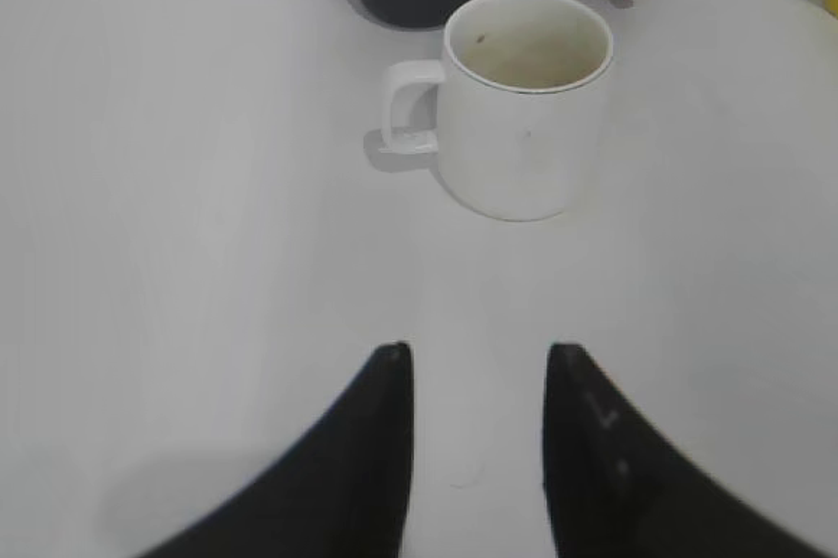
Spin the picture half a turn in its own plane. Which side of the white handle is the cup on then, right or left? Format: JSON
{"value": "left"}
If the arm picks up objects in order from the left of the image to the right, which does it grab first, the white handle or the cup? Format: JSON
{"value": "the white handle"}
